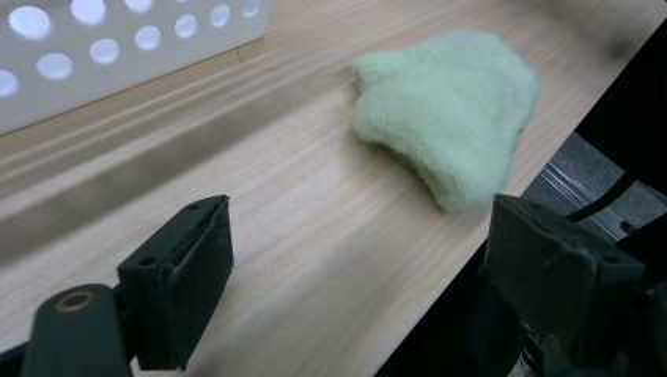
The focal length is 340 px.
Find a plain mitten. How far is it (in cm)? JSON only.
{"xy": [447, 106], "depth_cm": 13.3}
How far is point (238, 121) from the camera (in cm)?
13.7
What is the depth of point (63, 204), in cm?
10.4
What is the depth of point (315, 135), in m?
0.144
